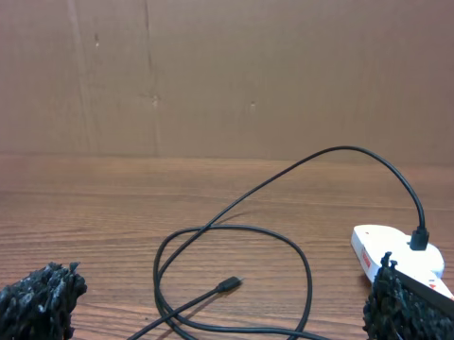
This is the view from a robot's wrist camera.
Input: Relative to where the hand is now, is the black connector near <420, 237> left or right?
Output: That's right.
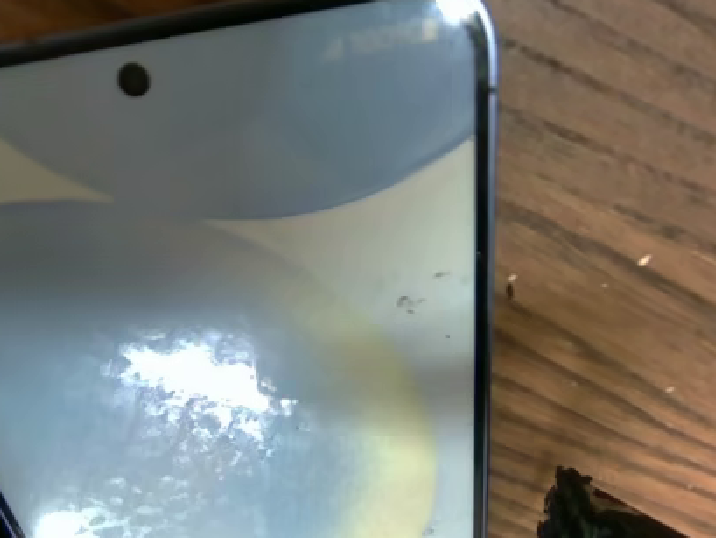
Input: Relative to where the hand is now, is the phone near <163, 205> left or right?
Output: That's left.
